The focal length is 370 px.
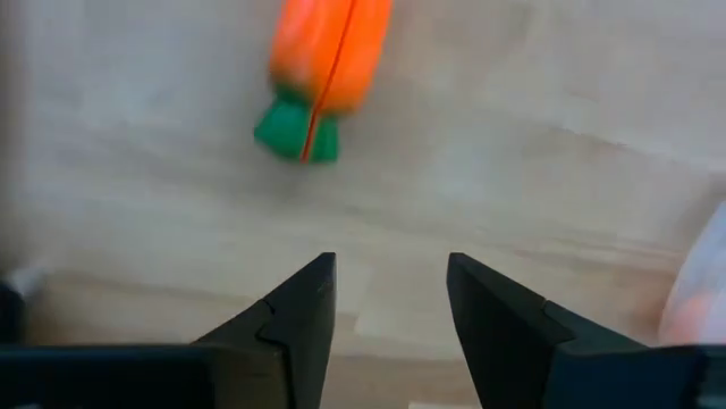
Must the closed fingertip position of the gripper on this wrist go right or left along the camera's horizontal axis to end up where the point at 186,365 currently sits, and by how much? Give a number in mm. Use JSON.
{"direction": "left", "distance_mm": 27}

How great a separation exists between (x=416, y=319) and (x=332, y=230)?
0.249 feet

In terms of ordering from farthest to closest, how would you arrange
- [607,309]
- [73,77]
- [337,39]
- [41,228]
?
[607,309], [41,228], [73,77], [337,39]

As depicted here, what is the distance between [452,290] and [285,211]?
107mm

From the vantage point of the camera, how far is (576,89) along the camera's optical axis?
0.601 feet

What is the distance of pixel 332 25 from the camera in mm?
120

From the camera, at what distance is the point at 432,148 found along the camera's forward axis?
0.602 ft

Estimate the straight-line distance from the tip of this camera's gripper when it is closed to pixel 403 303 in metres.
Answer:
0.108

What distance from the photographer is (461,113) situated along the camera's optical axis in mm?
180

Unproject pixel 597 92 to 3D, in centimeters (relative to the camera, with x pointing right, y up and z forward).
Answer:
(11.8, 5.8, 18.5)

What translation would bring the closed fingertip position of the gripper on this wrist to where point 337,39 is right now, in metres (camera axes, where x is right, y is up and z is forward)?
(-0.020, 0.075, 0.012)

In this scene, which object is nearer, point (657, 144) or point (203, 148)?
point (203, 148)

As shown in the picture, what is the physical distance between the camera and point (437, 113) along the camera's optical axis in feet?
0.585

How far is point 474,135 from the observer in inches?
7.25

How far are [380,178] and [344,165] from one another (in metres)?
0.020

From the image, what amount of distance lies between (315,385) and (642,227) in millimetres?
224

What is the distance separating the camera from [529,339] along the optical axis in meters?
0.065

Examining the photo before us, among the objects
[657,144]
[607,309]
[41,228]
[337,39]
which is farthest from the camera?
[607,309]

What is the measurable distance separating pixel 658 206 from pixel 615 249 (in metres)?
0.034

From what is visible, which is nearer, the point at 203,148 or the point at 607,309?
the point at 203,148

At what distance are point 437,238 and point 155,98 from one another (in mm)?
151

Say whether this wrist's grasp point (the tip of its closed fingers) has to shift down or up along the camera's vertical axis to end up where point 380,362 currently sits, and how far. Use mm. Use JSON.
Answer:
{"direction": "down", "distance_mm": 75}

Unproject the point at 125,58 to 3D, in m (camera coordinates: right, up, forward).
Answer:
(-0.100, 0.062, 0.151)

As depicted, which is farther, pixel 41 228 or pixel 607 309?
pixel 607 309

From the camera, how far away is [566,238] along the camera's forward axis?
0.211 m

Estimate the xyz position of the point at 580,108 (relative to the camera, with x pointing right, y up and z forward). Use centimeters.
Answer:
(11.0, 5.1, 18.7)

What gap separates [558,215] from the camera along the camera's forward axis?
0.674 ft
